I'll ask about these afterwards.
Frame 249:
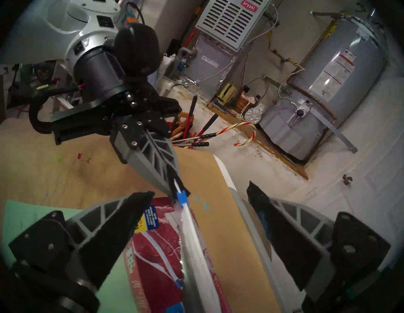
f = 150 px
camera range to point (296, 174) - 129.0 cm
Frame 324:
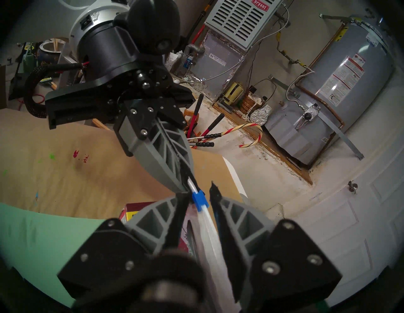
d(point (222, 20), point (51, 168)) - 121.2 cm
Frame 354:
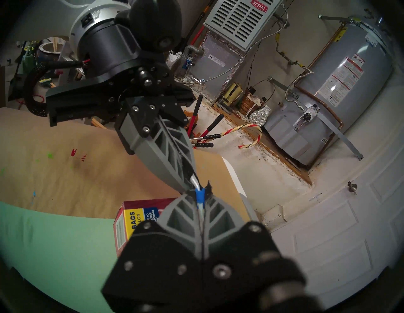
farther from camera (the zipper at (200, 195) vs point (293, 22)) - point (293, 22)
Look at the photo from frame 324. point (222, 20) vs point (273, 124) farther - point (273, 124)
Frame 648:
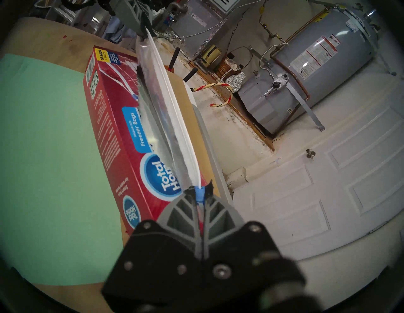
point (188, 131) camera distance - 32.5 cm
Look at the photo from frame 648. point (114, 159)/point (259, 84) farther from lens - point (259, 84)
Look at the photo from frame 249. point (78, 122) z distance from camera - 12.2 cm
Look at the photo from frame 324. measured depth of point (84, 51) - 13.4 cm
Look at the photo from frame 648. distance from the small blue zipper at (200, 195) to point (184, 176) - 2.8 cm
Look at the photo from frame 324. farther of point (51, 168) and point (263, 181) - point (263, 181)
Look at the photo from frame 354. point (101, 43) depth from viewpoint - 11.4 cm
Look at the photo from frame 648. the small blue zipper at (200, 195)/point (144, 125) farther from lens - point (144, 125)
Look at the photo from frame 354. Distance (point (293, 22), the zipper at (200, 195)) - 200.2 cm
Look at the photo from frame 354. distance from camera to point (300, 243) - 104.3 cm
